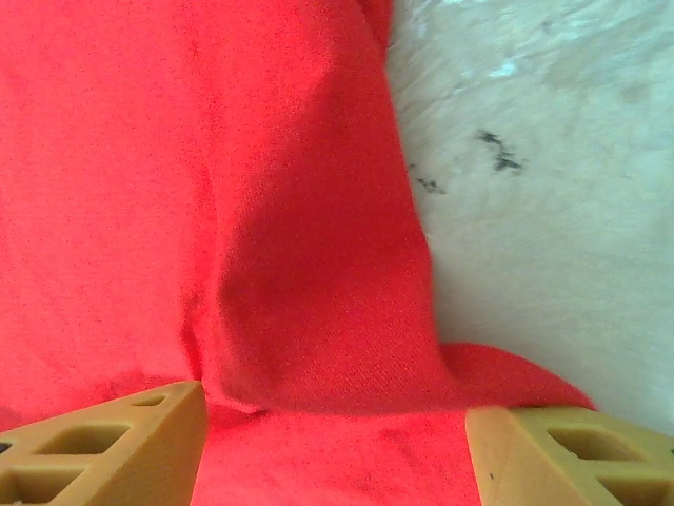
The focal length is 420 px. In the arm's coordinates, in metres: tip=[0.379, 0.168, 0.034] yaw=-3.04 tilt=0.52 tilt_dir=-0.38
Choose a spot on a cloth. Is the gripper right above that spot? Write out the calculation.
Cloth: at (209, 224)
Going straight down, the gripper lands at: (338, 399)
Offset right in the image ≈ -0.053 m
Offset up in the image ≈ 0.034 m
Image right, in the arm's axes = (cos(yaw), sin(yaw)) = (cos(-3.04), sin(-3.04)) = (-0.995, -0.101)
Image up, in the arm's axes = (-sin(yaw), cos(yaw)) = (0.101, -0.995)
Move = offset right × image right + offset up × image up = -0.053 × (-0.995, -0.101) + 0.034 × (0.101, -0.995) = (0.056, -0.028) m
New position = tip + move = (0.379, 0.168) + (0.056, -0.028) = (0.435, 0.140) m
Length of the move = √(0.056² + (-0.028)²) = 0.063 m
Lined up (within 0.02 m)? 0.063 ≥ 0.02, so no
